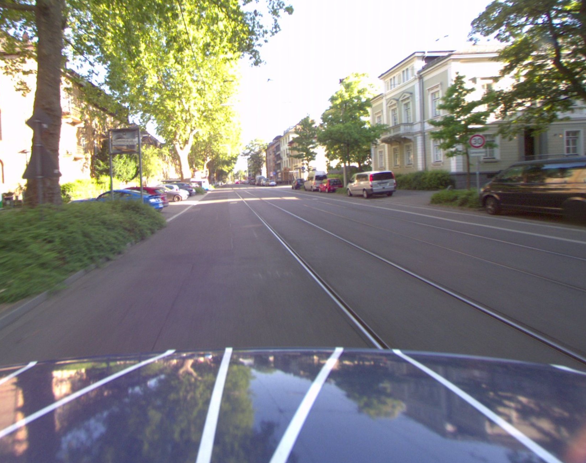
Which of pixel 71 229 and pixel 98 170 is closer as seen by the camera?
pixel 71 229

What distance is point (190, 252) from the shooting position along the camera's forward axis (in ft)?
25.7

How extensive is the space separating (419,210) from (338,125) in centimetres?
1280

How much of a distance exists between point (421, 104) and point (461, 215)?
17434 millimetres

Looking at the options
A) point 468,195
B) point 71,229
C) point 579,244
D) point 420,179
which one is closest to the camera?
point 71,229

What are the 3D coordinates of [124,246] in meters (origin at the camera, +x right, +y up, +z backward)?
(-4.12, -0.40, -7.48)

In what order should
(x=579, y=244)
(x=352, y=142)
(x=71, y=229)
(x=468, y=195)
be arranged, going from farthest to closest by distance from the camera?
(x=352, y=142) → (x=468, y=195) → (x=579, y=244) → (x=71, y=229)

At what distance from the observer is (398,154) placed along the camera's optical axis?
33.6 metres

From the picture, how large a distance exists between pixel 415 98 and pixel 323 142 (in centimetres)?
882

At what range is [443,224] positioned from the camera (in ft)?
39.6

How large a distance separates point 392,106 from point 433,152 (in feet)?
25.0

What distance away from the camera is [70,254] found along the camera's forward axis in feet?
17.4

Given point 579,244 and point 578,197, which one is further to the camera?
point 578,197

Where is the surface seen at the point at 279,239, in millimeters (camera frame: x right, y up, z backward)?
(-453, -188, -9324)

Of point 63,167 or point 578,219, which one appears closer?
point 578,219

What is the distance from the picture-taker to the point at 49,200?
7.23 m

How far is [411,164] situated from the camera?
104 ft

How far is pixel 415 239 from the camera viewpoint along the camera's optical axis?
9181mm

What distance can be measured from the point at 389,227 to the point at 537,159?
2284 centimetres

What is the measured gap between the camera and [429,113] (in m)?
28.3

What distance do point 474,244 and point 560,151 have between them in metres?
25.0

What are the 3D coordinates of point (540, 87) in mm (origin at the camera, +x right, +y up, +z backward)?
(12041, 7315, -18066)

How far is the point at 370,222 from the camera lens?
40.8 feet
